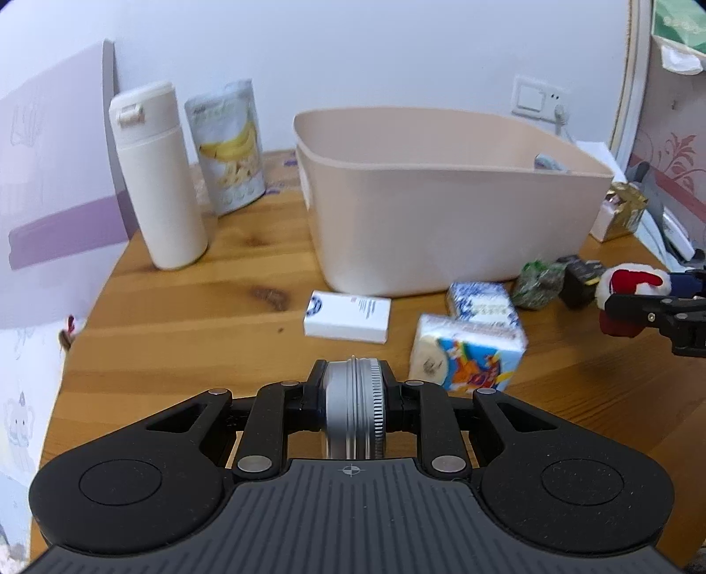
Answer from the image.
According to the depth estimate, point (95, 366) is 0.207 metres from the camera.
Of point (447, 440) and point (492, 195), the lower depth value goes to point (447, 440).
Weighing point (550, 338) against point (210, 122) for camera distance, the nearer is point (550, 338).
